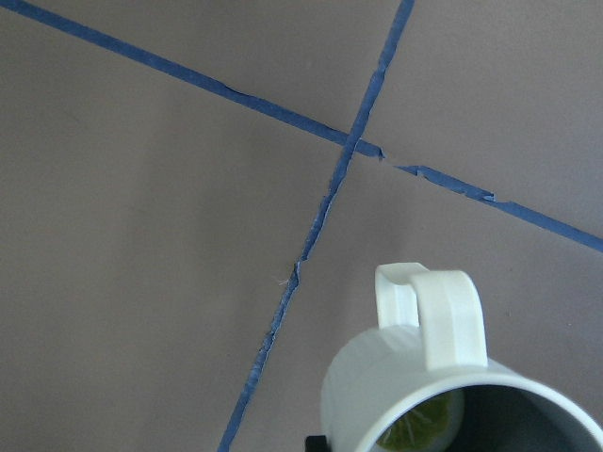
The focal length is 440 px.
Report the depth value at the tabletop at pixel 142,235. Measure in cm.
It's 35.7 centimeters away.
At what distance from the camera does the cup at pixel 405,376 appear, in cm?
I'd say 15.0 centimeters.
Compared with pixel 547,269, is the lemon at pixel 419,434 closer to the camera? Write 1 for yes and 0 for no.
1
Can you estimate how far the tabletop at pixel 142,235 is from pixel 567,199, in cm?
About 34.7 centimeters, straight-line.
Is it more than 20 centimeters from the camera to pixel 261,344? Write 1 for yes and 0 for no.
1
